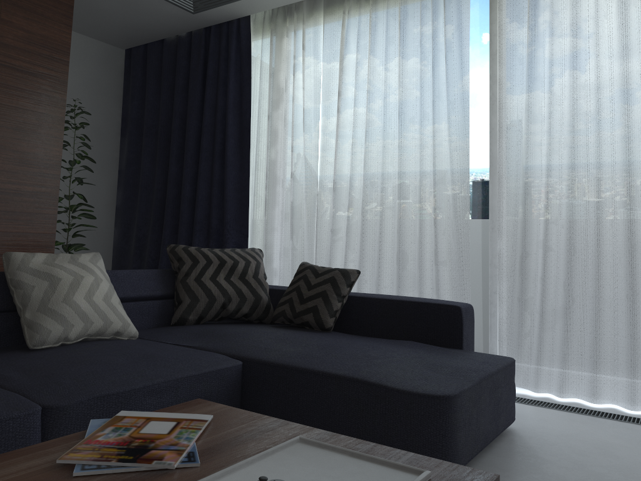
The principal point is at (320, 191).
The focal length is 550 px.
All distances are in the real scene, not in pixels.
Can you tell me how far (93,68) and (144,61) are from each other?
44cm

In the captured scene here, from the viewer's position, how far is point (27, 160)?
340 cm

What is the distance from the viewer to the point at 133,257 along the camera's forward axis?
487cm

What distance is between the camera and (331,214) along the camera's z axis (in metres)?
3.91

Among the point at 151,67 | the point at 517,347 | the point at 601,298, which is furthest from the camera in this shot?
the point at 151,67

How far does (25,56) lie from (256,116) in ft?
5.43

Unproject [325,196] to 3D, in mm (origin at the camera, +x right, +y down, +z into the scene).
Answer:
(38, 41, 3920)

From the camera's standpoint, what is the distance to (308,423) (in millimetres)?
2047

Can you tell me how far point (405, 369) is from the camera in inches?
82.1

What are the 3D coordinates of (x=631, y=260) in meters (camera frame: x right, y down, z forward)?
(1.54, 0.35, 2.74)

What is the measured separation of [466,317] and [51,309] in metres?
1.84

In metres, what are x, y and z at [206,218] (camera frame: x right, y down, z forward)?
(-0.92, 0.22, 4.46)

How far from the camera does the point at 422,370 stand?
2102 mm

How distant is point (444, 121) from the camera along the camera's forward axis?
349 cm

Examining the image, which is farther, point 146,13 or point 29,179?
point 146,13

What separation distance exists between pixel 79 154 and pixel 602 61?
3662 mm

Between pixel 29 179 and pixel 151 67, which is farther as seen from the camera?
pixel 151 67

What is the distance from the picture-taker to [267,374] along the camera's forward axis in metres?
2.18

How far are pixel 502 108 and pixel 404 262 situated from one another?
111cm

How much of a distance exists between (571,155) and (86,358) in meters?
2.51

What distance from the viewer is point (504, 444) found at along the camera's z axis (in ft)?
7.17

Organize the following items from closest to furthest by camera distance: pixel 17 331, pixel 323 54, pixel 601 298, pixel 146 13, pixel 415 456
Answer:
pixel 415 456 < pixel 17 331 < pixel 601 298 < pixel 323 54 < pixel 146 13

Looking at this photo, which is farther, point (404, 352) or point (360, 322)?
point (360, 322)
